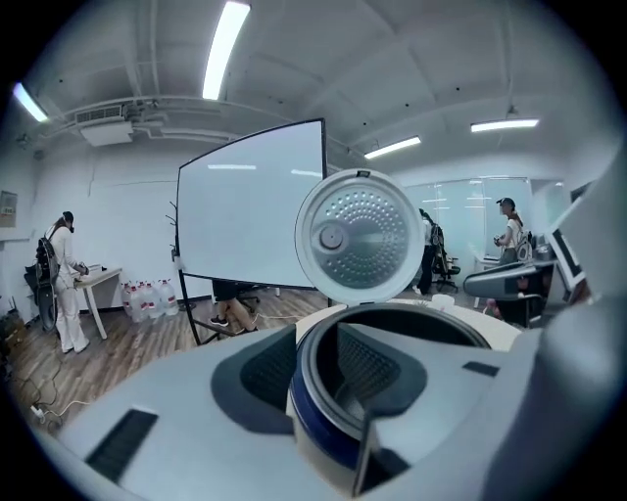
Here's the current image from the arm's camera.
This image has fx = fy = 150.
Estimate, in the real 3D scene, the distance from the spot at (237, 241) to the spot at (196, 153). 2.62 meters.
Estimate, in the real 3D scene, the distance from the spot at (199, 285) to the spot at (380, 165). 5.21 meters.
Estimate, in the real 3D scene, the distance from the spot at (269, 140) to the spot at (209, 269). 0.90 meters.
